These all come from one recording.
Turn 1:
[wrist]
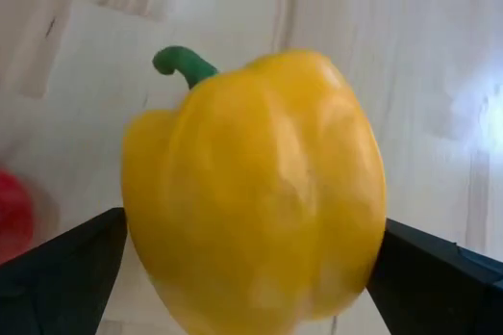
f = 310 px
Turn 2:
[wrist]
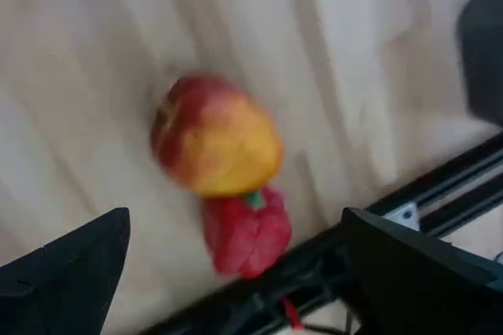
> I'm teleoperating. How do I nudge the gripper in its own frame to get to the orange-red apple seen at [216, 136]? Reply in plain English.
Roughly 0.9 centimetres to the left, 1.2 centimetres up and 8.0 centimetres forward.
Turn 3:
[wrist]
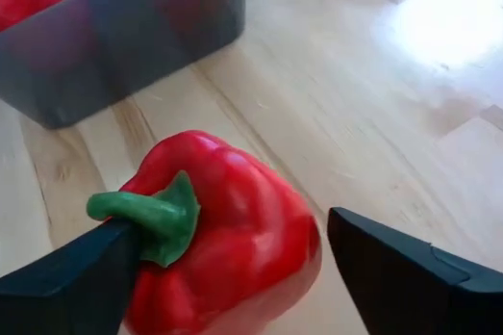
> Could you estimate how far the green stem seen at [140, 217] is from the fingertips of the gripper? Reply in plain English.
I estimate 3.7 centimetres.
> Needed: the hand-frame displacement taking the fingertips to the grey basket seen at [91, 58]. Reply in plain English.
Travel 8.4 centimetres to the left, 5.5 centimetres up and 10.4 centimetres forward.
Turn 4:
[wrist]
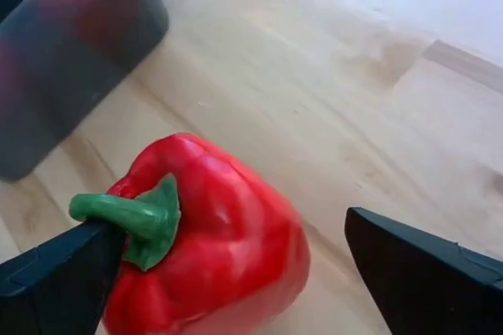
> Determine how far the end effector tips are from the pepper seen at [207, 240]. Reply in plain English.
roughly 2.4 centimetres
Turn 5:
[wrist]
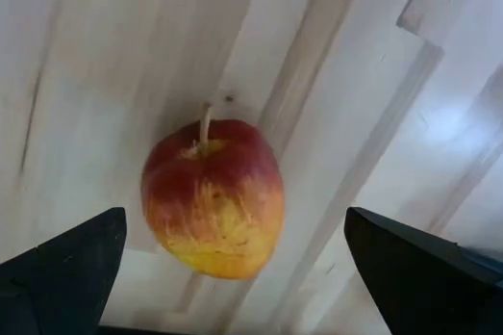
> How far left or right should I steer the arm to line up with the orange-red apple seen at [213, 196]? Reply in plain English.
Probably 1.0 centimetres to the left.
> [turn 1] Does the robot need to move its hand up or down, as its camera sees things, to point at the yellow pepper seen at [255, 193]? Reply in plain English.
It has to go up to point at the yellow pepper seen at [255, 193].
